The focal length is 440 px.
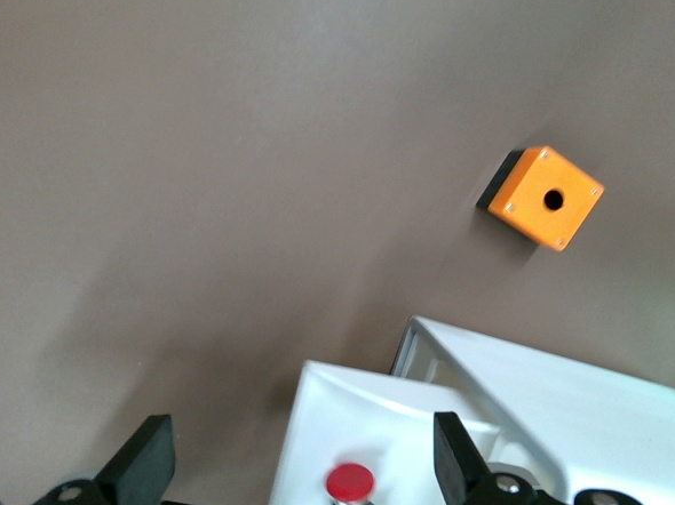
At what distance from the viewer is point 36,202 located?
17.00 inches

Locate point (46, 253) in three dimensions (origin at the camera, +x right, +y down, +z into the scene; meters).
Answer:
(-0.296, 0.001, 0.442)

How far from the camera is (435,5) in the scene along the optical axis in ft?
1.441

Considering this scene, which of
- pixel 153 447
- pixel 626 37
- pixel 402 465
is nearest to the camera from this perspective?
pixel 153 447

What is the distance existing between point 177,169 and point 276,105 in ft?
0.384

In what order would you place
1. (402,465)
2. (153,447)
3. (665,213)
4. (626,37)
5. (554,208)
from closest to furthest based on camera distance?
(153,447) → (402,465) → (554,208) → (626,37) → (665,213)

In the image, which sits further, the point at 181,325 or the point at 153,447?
the point at 181,325

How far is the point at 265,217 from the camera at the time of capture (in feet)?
1.509

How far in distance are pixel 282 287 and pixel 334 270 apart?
5.9 cm

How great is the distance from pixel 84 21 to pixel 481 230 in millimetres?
444

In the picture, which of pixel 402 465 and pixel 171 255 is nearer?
pixel 402 465

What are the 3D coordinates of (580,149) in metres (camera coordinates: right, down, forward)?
(0.265, -0.113, 0.484)

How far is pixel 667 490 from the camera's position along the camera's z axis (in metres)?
0.228

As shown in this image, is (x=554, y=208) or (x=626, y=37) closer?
(x=554, y=208)

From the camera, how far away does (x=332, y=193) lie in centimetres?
46.3

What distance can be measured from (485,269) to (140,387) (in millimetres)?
405

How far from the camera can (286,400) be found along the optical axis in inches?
19.72

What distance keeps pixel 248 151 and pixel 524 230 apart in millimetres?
284

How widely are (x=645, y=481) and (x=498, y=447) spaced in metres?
0.077

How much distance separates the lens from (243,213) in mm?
456

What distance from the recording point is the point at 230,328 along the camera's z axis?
1.567 ft

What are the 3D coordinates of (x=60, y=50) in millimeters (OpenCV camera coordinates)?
(-259, -189, 409)

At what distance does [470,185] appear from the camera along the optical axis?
0.478 m
